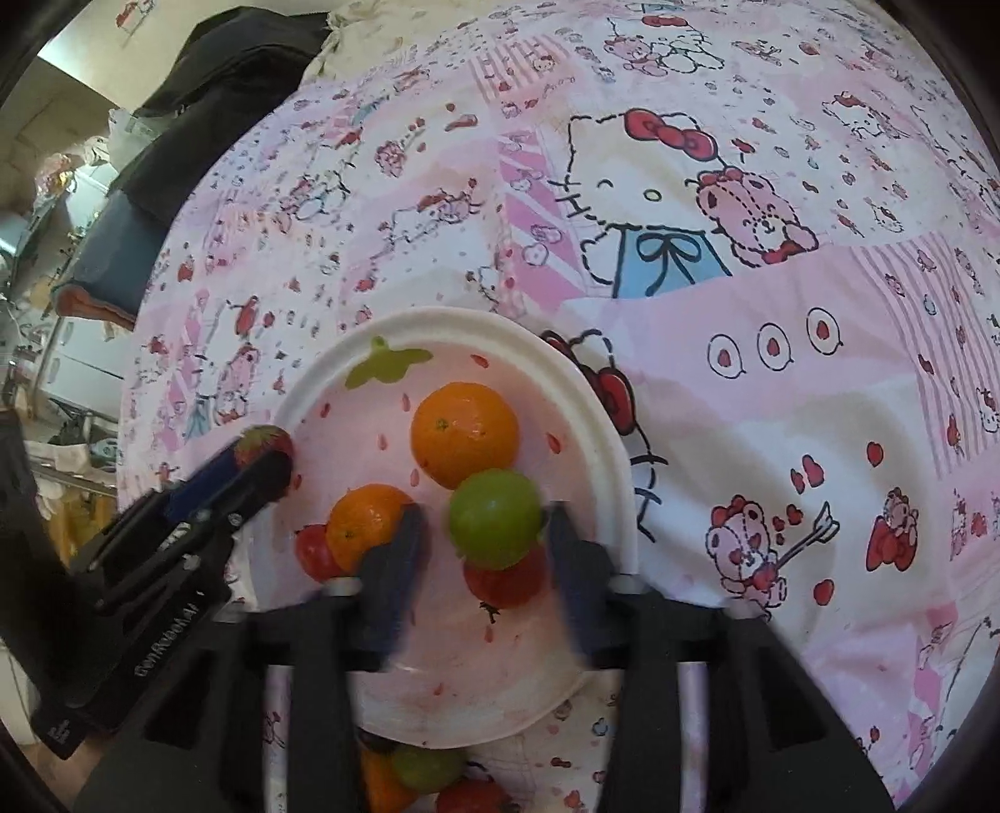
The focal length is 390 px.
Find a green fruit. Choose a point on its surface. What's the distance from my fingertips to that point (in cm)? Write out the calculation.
Where the fingertips would meet: at (487, 522), depth: about 12.9 cm
Green fruit: at (494, 512), depth: about 11.3 cm
Ahead = object depth - fingertip depth = 11.3 - 12.9 = -1.6 cm
Right of the fingertips: about 0.2 cm
Down from the fingertips: about -0.8 cm
Total distance = sqrt(ahead^2 + right^2 + down^2) = sqrt((-1.6)^2 + 0.2^2 + (-0.8)^2) = 1.8 cm
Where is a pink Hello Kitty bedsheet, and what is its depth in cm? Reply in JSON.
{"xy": [741, 207], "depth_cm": 12.4}
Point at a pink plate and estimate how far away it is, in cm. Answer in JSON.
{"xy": [467, 678], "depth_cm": 13.8}
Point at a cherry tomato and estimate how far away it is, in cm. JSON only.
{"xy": [314, 557], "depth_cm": 16.7}
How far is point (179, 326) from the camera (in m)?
0.289
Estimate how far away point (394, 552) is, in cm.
9.2
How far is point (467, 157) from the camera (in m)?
0.214
